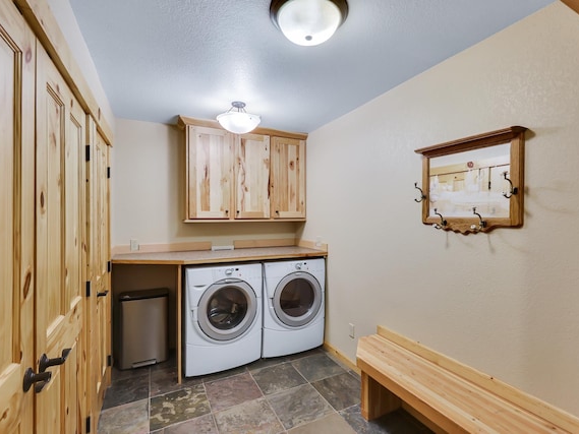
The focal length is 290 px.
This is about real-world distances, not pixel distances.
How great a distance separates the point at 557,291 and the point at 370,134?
63.5 inches

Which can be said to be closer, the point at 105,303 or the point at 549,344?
the point at 549,344

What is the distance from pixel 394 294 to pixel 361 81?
156 cm

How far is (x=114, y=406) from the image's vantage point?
2.18 meters

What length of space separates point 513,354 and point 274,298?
187cm

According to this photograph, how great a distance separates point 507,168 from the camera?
1.45m

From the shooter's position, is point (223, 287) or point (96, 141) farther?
point (223, 287)

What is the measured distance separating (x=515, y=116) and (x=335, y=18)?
101 centimetres

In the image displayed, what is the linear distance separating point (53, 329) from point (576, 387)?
212cm

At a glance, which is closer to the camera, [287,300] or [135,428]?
[135,428]

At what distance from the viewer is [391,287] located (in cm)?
219

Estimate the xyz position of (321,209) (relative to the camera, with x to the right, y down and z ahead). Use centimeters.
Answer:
(34, -8, 314)

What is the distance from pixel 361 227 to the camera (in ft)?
8.24

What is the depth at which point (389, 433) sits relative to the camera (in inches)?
73.1

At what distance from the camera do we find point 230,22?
1451 mm

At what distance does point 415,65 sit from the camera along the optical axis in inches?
72.4

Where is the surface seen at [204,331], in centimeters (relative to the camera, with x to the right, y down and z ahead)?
(-72, 98, 252)

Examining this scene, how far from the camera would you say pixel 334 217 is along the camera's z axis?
2.91m

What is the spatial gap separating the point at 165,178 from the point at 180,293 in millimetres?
1266

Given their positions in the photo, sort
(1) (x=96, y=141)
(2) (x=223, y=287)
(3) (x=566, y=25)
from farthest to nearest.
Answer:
(2) (x=223, y=287) > (1) (x=96, y=141) > (3) (x=566, y=25)

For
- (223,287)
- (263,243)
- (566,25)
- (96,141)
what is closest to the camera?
(566,25)

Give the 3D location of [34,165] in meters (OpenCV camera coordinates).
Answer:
(-0.77, -0.16, 0.91)

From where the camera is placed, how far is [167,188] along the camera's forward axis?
3.11 meters
